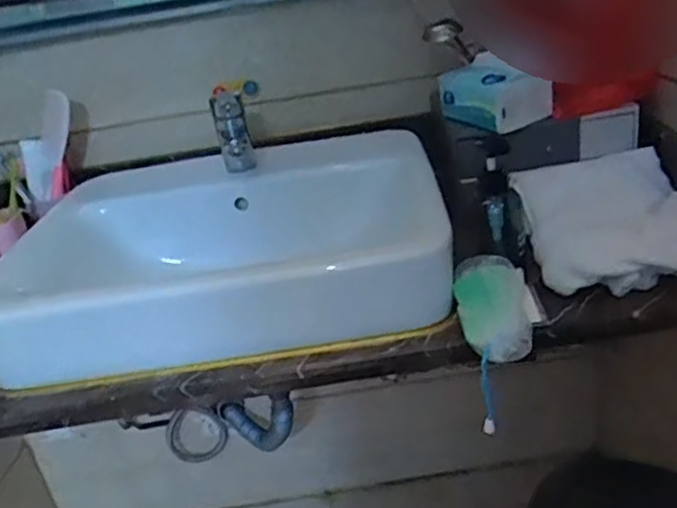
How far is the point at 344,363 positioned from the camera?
0.677 m

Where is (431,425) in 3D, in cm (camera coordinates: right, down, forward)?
(18.9, 34.8, 132.3)

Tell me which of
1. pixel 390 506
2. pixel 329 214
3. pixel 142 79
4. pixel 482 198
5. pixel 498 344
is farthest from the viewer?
pixel 390 506

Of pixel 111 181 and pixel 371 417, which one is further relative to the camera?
pixel 371 417

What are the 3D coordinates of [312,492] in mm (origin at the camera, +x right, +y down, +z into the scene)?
(-53, 503, 1394)

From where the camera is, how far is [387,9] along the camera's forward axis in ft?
3.114

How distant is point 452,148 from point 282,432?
522 mm

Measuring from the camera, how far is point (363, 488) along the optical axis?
1.379 meters

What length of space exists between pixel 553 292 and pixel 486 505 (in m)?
0.769

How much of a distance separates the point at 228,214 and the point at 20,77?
44.9 centimetres

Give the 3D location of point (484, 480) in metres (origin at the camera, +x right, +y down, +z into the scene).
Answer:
(0.303, 0.470, 1.349)

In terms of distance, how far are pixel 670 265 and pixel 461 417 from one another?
721 mm

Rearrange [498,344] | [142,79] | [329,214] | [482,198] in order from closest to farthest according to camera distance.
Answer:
[498,344]
[482,198]
[329,214]
[142,79]

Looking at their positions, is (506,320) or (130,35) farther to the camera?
(130,35)

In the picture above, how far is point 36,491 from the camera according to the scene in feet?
4.425

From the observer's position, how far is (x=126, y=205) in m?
0.928

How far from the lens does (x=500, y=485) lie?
4.394ft

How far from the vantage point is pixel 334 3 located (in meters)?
1.010

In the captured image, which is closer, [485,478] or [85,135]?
[85,135]

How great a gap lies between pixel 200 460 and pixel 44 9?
2.863ft

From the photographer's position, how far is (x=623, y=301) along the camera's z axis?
69.8cm

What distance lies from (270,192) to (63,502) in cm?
92.8

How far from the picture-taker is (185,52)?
1055 mm
